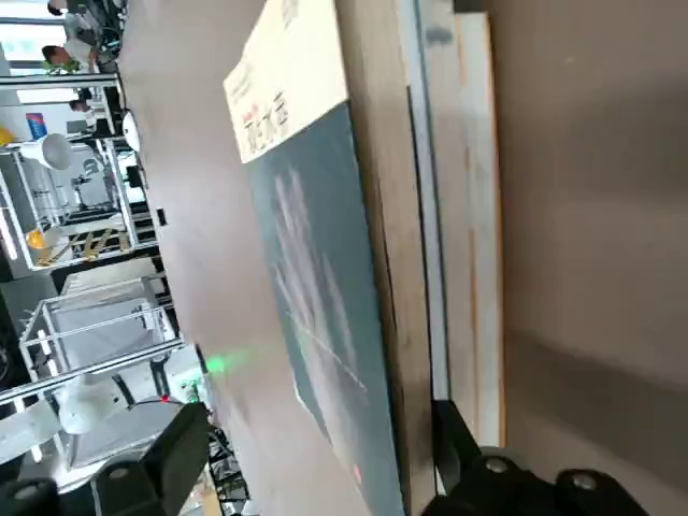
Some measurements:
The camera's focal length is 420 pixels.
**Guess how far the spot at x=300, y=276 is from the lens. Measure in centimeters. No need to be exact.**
Estimated at 20 centimeters.

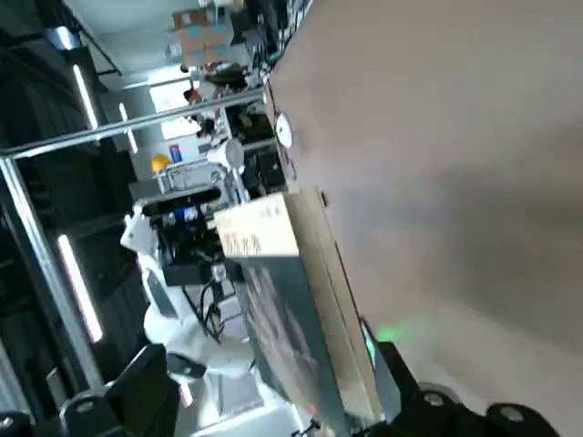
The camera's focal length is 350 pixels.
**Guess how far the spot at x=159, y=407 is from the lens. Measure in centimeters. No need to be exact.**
Estimated at 13 centimeters.

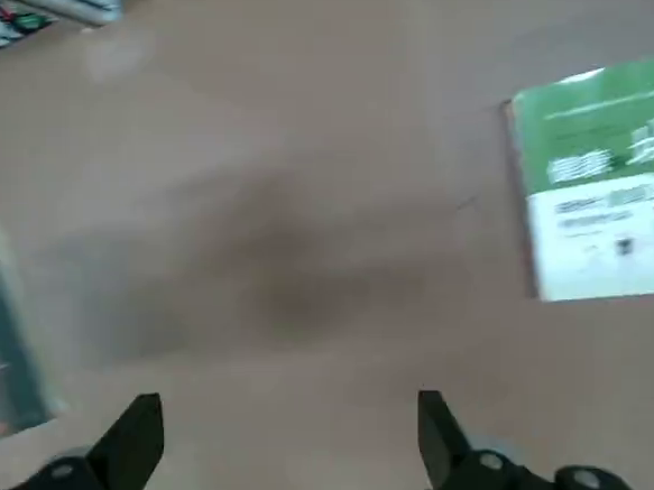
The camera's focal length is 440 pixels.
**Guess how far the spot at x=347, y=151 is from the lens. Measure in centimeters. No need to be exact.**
Estimated at 58 centimeters.

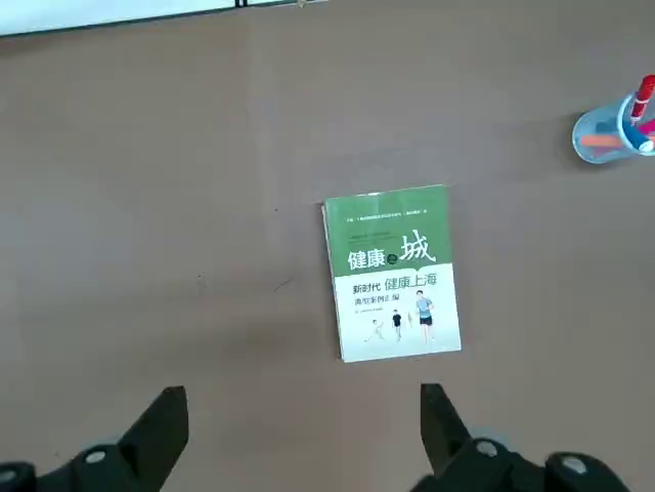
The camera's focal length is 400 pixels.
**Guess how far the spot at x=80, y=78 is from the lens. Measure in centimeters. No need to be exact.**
Estimated at 59 centimeters.

